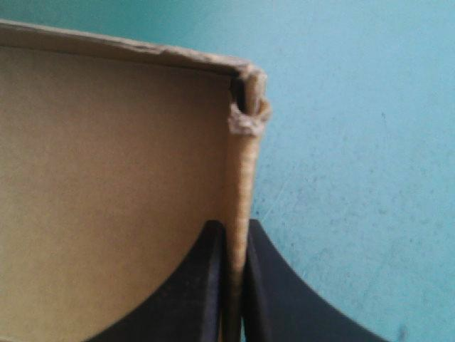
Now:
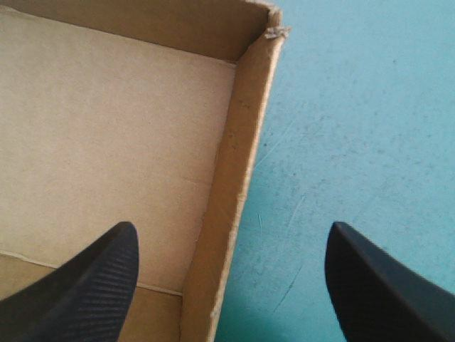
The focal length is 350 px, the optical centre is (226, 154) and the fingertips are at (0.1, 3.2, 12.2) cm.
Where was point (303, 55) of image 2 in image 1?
[288, 115]
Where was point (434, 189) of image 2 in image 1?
[447, 251]
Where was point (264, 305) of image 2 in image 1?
out of view
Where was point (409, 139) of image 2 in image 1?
[411, 196]
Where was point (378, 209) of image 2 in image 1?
[389, 280]
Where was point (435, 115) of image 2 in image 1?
[434, 168]
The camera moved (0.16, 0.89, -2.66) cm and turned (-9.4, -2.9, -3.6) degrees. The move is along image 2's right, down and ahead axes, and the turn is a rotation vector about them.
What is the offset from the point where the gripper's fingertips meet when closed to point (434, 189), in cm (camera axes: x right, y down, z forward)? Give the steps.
Same point in image 1: (447, 251)
Lens distortion: small
Without the rotation = (447, 251) rotated by (9.4, 2.9, 3.6) degrees = (459, 208)
Shift in x = 459 - 434 = 25 px
Pixels from centre = 459 - 226 = 233 px
Depth = (focal length * move right - pixels from centre * move ahead) / shift = (350 * 0.16 - 233 * (-2.66)) / 25 = (56 - (-619.78)) / 25 = 675.78 / 25 = 27.0 cm
Right of the camera ≈ 15.8 cm
Down from the camera ≈ 2.6 cm
From the fingertips = (right, down, depth) - fingertips = (15.8, 2.6, 27.0) - (0.1, 3.2, 12.2) = (15.7, -0.6, 14.8) cm
Between the fingers? no
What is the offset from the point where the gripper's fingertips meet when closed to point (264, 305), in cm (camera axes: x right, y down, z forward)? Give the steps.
Same point in image 1: out of view, so can't triangulate
Depth ≈ 26.2 cm
Right of the camera = (x - centre x) * depth / focal length = (264 - 226) * 26.2 / 350 = 2.8 cm
Down from the camera = (y - centre y) * depth / focal length = (305 - 154) * 26.2 / 350 = 11.3 cm
From the fingertips = (right, down, depth) - fingertips = (2.8, 11.3, 26.2) - (0.1, 3.2, 12.2) = (2.7, 8.1, 14.0) cm
Between the fingers? no
